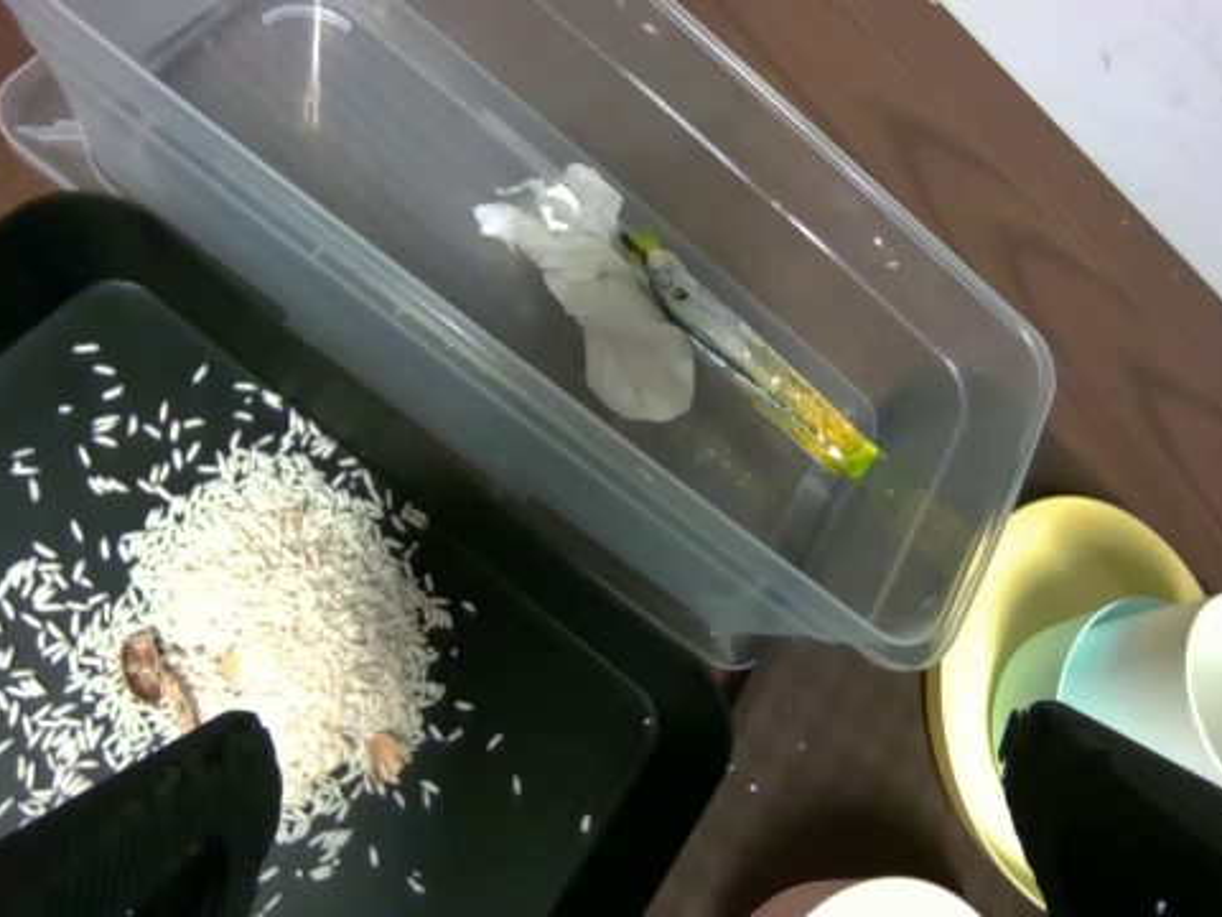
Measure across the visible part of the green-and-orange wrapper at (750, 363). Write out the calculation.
Actual span ≈ 12.8 cm
Endpoints: (631, 251), (867, 473)
Span in pixels = √((867 - 631)² + (473 - 251)²) = 324 px
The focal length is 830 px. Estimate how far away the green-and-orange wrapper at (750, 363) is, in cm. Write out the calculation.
Depth = focal length × actual span / span in pixels = 830 × 12.8 / 324 = 32.8 cm
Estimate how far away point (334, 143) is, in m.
0.308
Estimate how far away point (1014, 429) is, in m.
0.281
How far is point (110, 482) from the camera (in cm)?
25.5
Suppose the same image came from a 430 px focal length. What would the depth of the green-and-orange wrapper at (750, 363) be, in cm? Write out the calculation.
Depth = focal length × actual span / span in pixels = 430 × 12.8 / 324 = 17.0 cm
